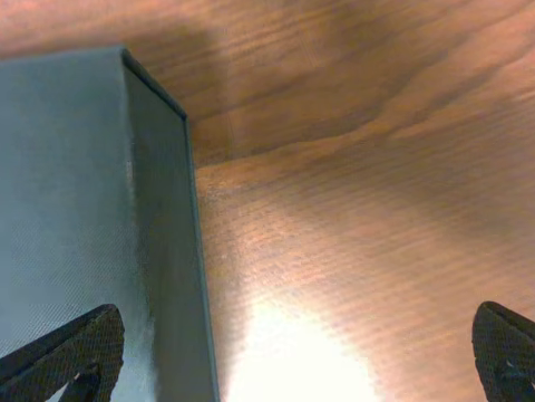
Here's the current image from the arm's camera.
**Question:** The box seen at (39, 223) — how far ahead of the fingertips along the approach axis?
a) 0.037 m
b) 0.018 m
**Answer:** a

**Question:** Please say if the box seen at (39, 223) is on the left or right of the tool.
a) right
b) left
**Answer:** b

